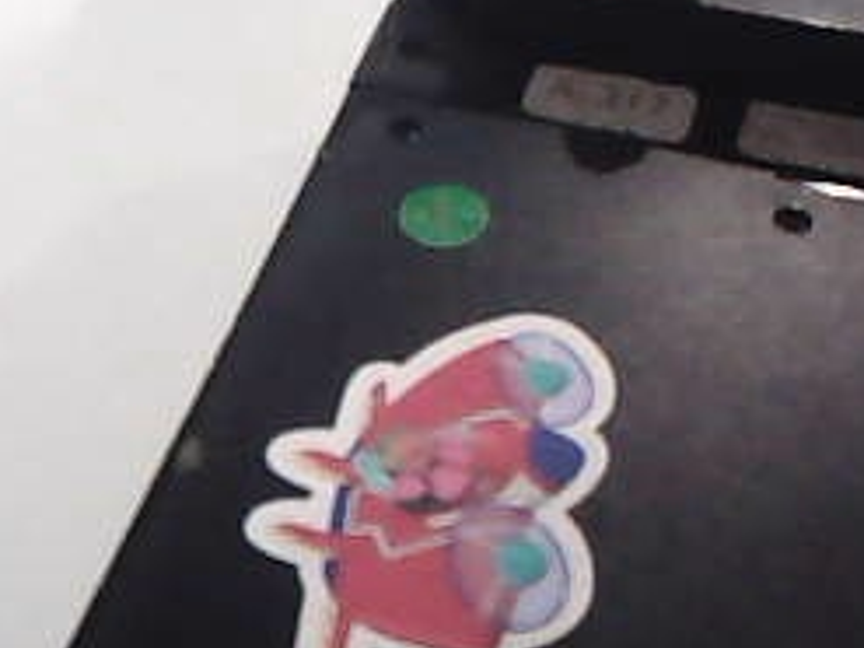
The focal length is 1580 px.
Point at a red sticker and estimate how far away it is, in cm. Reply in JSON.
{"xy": [435, 548], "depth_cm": 15.3}
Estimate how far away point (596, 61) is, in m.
0.197
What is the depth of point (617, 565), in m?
0.152
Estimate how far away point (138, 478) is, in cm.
19.5
